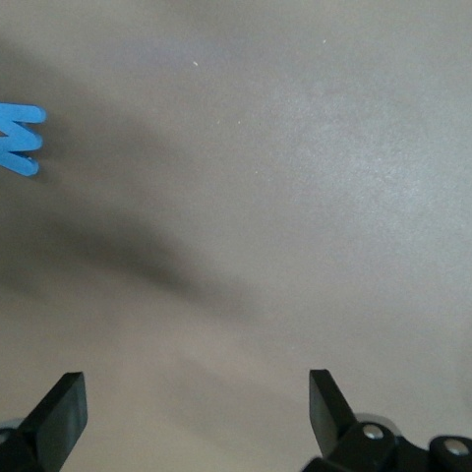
[request] Relative to the gripper's current aim, how far over and up or down is the small blue letter at (3, 149)?
[reply] Left by 4.4 in, up by 4.0 in
[request] What is the remaining forward travel for the fingers to reach the small blue letter at (3, 149)?
[reply] 2.4 in
